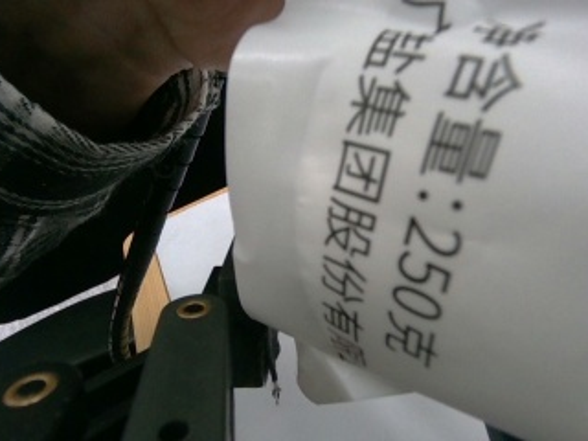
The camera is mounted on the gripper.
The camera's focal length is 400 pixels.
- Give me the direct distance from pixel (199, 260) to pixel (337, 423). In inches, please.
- 6.9 inches.
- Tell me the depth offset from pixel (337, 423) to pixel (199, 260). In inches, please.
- 5.2 inches.
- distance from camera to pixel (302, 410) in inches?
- 7.6 inches.
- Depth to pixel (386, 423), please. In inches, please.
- 7.0 inches.
